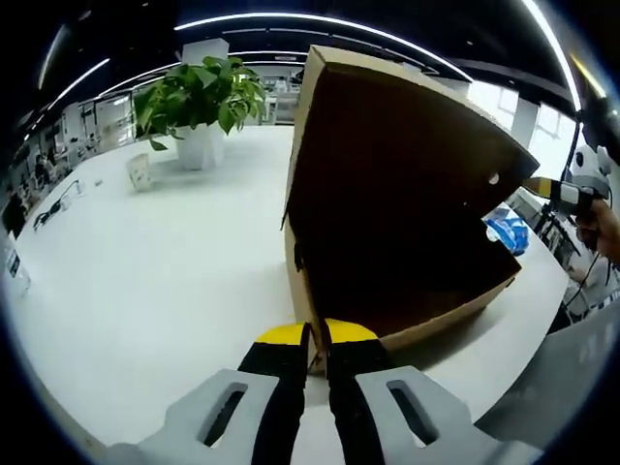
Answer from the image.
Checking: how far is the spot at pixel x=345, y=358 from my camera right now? Around 70 mm.
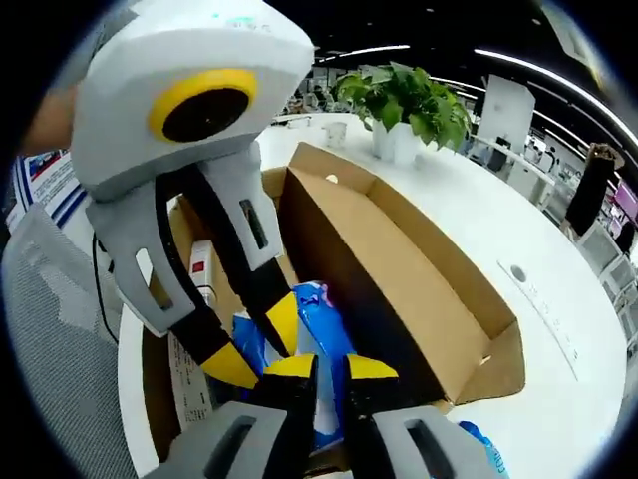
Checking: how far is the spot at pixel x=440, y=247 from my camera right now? Around 237 mm.
